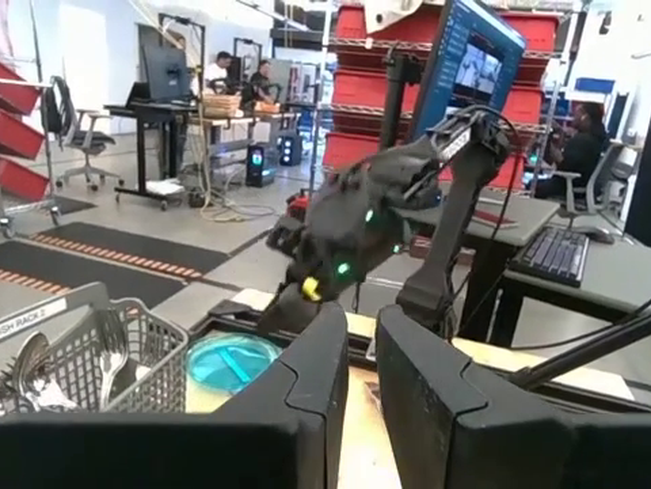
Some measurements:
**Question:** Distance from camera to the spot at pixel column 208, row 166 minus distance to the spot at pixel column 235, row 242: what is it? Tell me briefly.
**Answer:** That's about 1.05 m.

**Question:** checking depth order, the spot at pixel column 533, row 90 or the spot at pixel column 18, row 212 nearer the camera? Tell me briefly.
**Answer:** It looks like the spot at pixel column 533, row 90 is nearer.

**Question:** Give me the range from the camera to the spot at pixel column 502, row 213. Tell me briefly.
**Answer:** It's roughly 1.15 m from the lens.

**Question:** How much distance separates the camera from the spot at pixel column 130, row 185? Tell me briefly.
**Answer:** 4.30 m, roughly.

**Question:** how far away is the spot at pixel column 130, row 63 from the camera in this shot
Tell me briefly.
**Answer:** Around 4.73 m.

